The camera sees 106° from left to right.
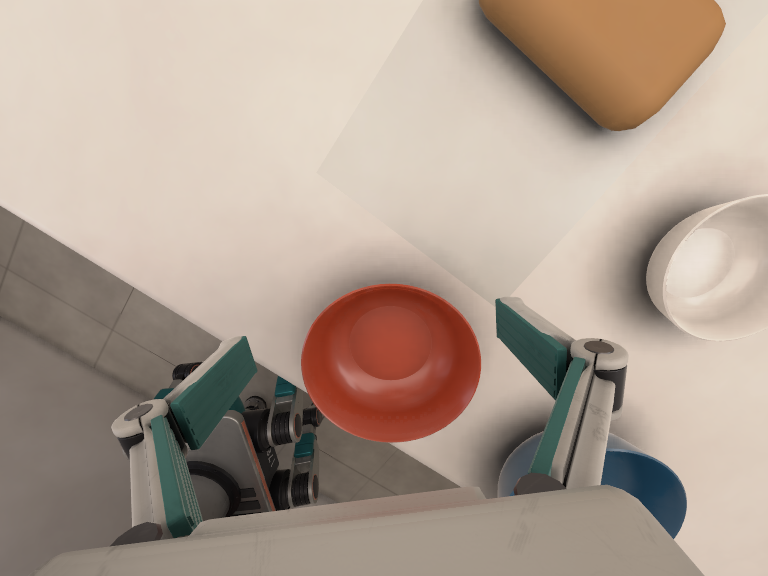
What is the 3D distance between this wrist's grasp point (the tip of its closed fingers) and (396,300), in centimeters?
8.6

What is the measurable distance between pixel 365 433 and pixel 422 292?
13.6 cm

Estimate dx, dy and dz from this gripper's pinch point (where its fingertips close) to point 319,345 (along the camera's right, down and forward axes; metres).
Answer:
(-0.048, 0.021, 0.076)

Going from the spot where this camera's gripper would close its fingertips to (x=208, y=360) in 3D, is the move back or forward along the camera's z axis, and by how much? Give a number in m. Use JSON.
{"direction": "back", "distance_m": 0.027}

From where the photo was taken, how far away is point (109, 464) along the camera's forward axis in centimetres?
105.6

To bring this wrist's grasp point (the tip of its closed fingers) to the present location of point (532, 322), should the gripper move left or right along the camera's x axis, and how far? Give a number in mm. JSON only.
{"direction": "right", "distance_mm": 74}

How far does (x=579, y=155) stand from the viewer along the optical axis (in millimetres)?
227

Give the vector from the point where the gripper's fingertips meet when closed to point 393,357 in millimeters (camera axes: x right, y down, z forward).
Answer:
(16, 38, 103)

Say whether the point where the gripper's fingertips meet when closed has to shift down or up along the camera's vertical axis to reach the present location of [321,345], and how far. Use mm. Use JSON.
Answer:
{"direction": "down", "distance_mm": 22}

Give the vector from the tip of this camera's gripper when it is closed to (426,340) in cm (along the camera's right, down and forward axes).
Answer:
(4.6, 2.1, 9.7)

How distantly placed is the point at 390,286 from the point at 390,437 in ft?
0.448

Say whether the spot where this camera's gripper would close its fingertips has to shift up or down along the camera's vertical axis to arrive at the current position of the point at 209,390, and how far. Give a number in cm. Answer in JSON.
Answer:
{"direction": "down", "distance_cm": 1.9}

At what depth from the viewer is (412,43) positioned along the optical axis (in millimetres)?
208

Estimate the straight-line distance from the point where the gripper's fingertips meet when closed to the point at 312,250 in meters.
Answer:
0.117

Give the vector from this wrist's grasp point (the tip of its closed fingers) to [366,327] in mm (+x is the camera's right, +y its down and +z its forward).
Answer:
(-9, 8, 94)

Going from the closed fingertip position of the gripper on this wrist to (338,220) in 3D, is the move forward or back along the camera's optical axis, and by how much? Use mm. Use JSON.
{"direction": "forward", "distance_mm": 75}

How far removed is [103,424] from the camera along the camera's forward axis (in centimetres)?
114.1

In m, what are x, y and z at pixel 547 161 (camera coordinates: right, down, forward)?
(0.130, -0.100, 0.228)

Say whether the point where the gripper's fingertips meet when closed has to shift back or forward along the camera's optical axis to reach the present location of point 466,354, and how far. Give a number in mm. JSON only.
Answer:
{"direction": "forward", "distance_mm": 69}

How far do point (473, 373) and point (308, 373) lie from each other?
0.438 feet
